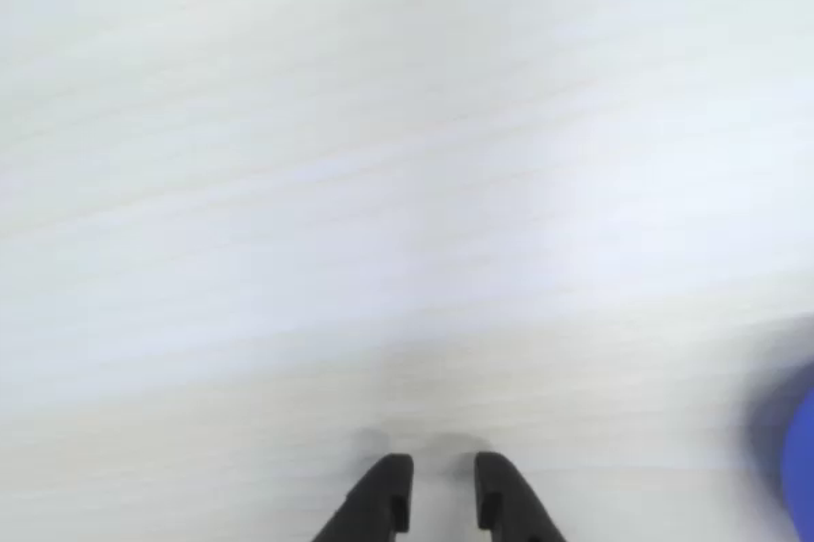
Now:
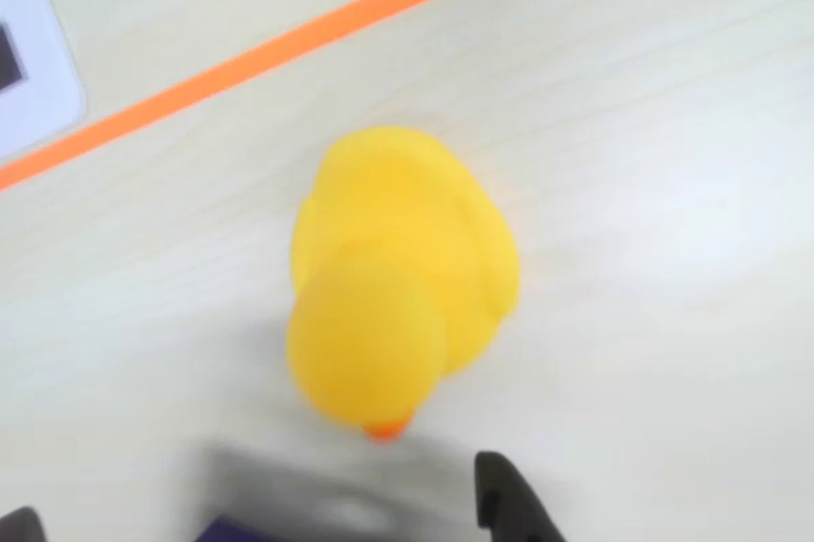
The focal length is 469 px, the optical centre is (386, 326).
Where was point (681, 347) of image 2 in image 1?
out of view
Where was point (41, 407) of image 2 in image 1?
out of view
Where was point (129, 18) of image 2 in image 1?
out of view
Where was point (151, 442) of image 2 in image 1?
out of view
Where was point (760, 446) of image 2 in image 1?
out of view
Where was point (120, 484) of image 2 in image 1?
out of view
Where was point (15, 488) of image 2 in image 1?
out of view
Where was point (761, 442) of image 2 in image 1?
out of view
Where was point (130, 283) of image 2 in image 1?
out of view
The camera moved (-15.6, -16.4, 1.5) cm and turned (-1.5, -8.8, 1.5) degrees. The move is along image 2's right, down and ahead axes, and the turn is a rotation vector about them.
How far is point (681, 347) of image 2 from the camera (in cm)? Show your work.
In image 1: out of view, so can't triangulate
Estimated depth ≈ 12.7 cm
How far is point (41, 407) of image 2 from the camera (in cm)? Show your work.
In image 1: out of view, so can't triangulate
Estimated depth ≈ 19.0 cm
